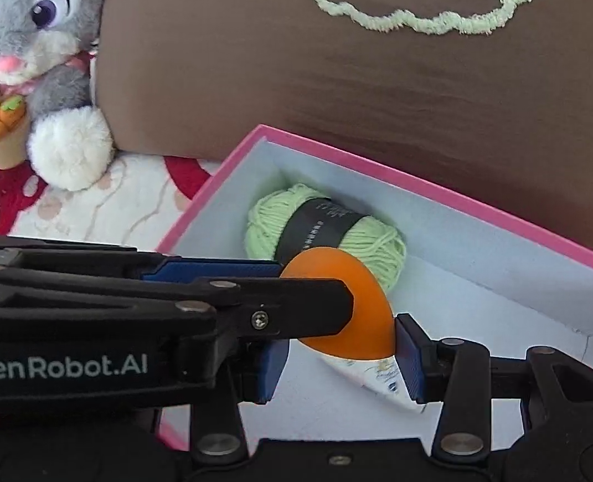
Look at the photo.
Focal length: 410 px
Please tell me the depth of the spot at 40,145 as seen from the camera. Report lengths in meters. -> 0.424 m
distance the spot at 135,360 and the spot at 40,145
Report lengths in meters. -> 0.475 m
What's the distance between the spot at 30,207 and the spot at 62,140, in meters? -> 0.142 m
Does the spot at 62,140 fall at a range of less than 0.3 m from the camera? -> no
